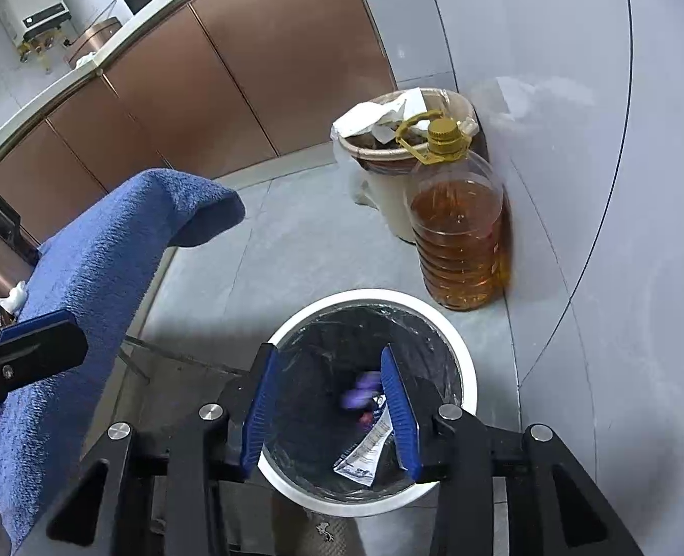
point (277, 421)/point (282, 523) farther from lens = point (282, 523)
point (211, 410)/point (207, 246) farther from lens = point (207, 246)
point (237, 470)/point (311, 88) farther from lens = point (311, 88)
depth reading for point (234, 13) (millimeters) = 593
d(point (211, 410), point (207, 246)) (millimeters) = 1038
